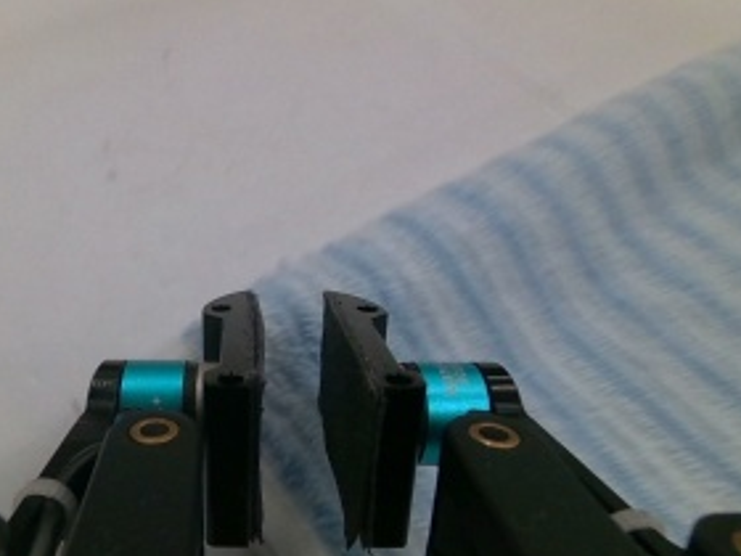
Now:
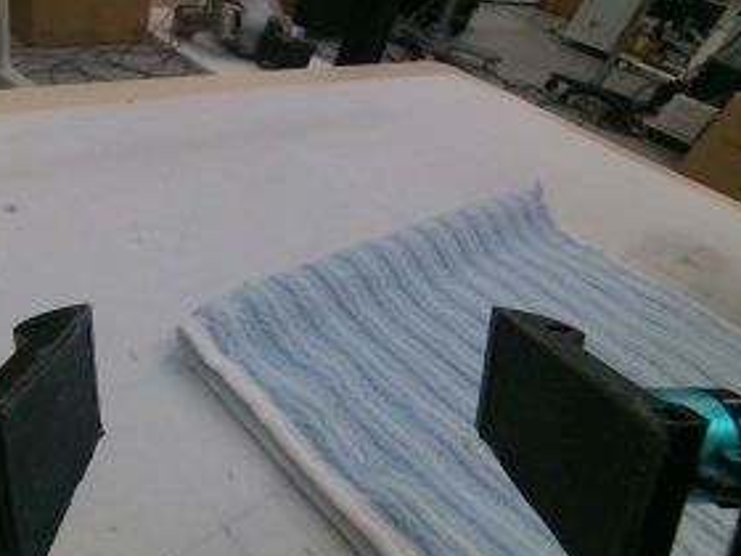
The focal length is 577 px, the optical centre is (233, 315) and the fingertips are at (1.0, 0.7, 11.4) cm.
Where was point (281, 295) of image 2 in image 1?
[351, 279]
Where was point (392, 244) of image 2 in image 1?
[554, 158]
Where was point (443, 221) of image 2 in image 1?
[646, 106]
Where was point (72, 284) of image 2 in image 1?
out of view
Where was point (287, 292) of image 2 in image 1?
[361, 273]
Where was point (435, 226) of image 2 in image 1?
[632, 117]
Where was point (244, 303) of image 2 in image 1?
[279, 302]
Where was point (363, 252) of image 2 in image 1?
[501, 180]
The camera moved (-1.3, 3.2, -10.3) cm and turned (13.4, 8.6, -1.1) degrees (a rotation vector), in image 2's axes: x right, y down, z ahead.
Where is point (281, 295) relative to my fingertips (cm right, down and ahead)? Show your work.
Same point in image 1: (351, 279)
Lens distortion: small
Without the rotation = (351, 279) rotated by (-13.4, -8.6, 1.1) degrees = (263, 416)
Disparity in y = 416 - 295 = 121 px
Pixels from centre = 416 - 315 = 101 px
Depth = (focal length · move down - pixels from centre · move ahead) / disparity = (577 · 3.2 - 101 · (-10.3)) / 121 = (1846.4 - (-1040.3)) / 121 = 2886.7 / 121 = 23.9 cm
Right of the camera = (x - centre x) · depth / focal length = (281 - 233) · 23.9 / 577 = 2.0 cm
Down from the camera = (y - centre y) · depth / focal length = (295 - 315) · 23.9 / 577 = -0.8 cm
Offset = (right, down, depth) - fingertips = (2.0, -0.8, 23.9) - (1.0, 0.7, 11.4) = (1.0, -1.5, 12.5) cm
Between the fingers? no
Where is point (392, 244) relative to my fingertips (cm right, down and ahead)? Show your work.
Same point in image 1: (554, 158)
Lens distortion: small
Without the rotation = (554, 158) rotated by (-13.4, -8.6, 1.1) degrees = (442, 307)
Disparity in y = 307 - 244 = 63 px
Pixels from centre = 307 - 315 = -8 px
Depth = (focal length · move down - pixels from centre · move ahead) / disparity = (577 · 3.2 - (-8) · (-10.3)) / 63 = (1846.4 - 82.4) / 63 = 1764 / 63 = 28.0 cm
Right of the camera = (x - centre x) · depth / focal length = (392 - 233) · 28.0 / 577 = 7.7 cm
Down from the camera = (y - centre y) · depth / focal length = (244 - 315) · 28.0 / 577 = -3.4 cm
Offset = (right, down, depth) - fingertips = (7.7, -3.4, 28.0) - (1.0, 0.7, 11.4) = (6.7, -4.1, 16.6) cm
Between the fingers? no
